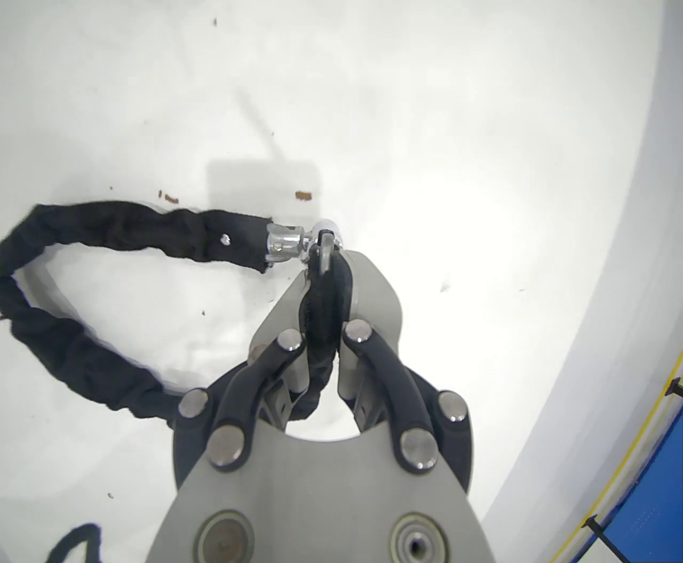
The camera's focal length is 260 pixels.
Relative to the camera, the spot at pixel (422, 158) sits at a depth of 0.175 meters.
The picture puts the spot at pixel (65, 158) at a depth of 0.138 meters.
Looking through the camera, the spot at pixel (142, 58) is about 0.132 meters away.
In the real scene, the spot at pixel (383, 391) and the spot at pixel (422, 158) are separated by 0.162 meters, point to point.
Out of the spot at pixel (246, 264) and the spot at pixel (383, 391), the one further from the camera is the spot at pixel (246, 264).
